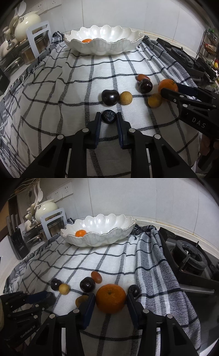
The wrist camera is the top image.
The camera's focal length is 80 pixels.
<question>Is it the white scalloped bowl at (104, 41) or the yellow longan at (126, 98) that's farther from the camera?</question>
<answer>the white scalloped bowl</answer>
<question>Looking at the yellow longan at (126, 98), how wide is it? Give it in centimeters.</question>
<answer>around 2.1 centimetres</answer>
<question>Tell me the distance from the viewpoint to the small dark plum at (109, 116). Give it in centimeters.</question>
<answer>around 11.7 centimetres</answer>
